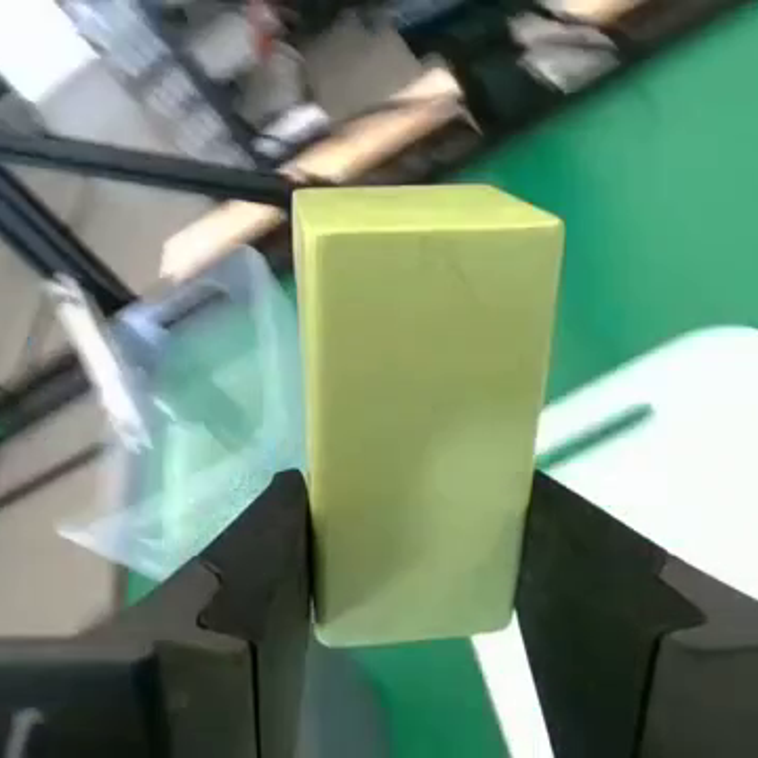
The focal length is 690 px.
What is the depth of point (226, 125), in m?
2.522
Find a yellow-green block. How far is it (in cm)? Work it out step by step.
Location: (426, 401)
Edges: (306, 417), (540, 412)
Size in the image = √((540 − 306)² + (417 − 412)²) = 234 px
Real size ≈ 3.0 cm
Depth = focal length × real size / size in the image = 690 × 3.0 / 234 = 8.8 cm
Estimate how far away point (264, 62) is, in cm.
269.5
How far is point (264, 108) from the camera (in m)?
2.672
